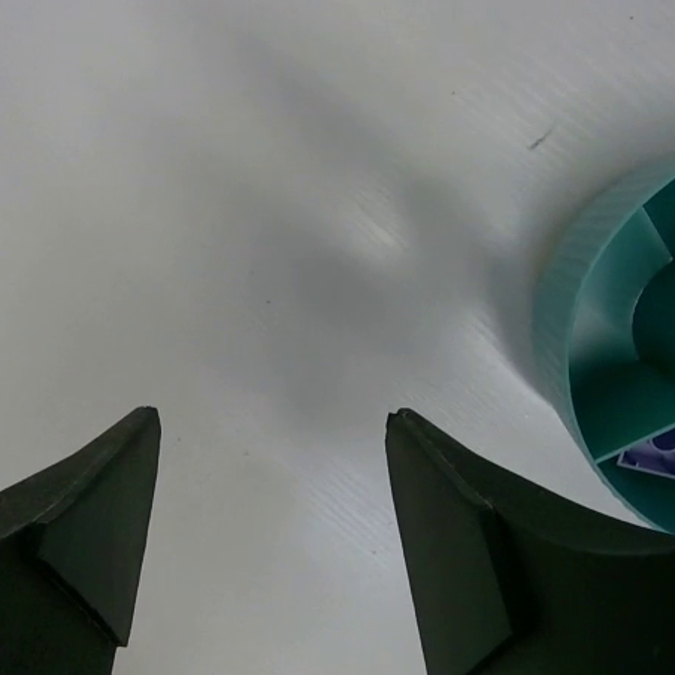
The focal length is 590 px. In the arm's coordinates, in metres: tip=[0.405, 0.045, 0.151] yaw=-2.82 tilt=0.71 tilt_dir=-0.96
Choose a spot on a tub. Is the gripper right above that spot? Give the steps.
Tub: pixel (563, 293)
Where the gripper would land: (350, 323)
Offset right in the picture: about 0.087 m
Offset up in the picture: about 0.025 m
Picture right, in the arm's axes = (cos(yaw), sin(yaw)) = (cos(-2.82), sin(-2.82)) = (-0.949, -0.316)
Picture up, in the arm's axes = (-sin(yaw), cos(yaw)) = (0.316, -0.949)
Move = offset right * picture right + offset up * picture up = 0.087 * (-0.949, -0.316) + 0.025 * (0.316, -0.949) = (-0.075, -0.051) m
Goal = tip + move = (0.405, 0.045) + (-0.075, -0.051) = (0.330, -0.006) m
Length of the move = sqrt((-0.075)^2 + (-0.051)^2) = 0.091 m
Lined up (within 0.02 m)? 0.091 >= 0.02, so no
